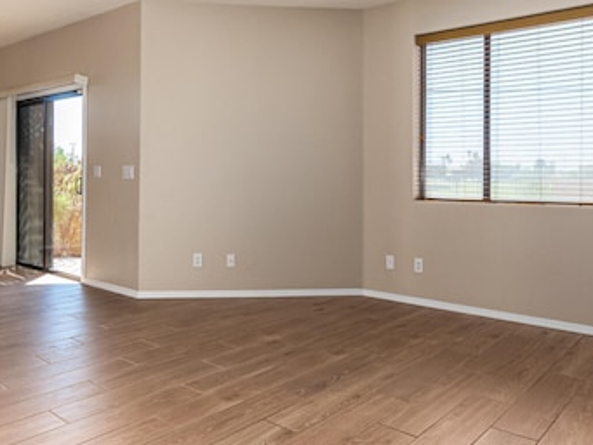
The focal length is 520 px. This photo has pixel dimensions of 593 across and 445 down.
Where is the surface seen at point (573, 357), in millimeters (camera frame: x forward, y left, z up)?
(3333, -1744, -838)

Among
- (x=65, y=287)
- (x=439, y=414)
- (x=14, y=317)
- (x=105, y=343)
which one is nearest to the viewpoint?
(x=439, y=414)

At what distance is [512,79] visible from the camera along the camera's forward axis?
4.10 m

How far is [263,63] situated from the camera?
4.82m

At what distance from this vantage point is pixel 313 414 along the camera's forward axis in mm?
2589

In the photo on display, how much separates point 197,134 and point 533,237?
3.01m

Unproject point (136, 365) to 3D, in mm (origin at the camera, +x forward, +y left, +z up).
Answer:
(3222, 941, -835)

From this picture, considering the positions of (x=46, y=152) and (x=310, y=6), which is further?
(x=46, y=152)

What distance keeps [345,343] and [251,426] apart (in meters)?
1.29

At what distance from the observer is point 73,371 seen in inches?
124

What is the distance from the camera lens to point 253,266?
4.97 m

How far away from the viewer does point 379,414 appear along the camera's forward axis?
8.47 feet

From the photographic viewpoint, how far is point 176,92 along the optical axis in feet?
15.7

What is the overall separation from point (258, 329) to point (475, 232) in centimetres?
192

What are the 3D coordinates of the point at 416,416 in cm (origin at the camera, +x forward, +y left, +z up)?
(256, -57, -91)

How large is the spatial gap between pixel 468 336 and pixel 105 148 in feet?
12.3

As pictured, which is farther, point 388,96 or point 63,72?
point 63,72

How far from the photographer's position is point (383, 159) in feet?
15.7

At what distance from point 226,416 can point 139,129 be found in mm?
3048

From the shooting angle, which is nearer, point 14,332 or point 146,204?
point 14,332

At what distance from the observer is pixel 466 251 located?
435 cm

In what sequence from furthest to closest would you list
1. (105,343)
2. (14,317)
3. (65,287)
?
1. (65,287)
2. (14,317)
3. (105,343)

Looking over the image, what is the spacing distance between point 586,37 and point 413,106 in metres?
1.44
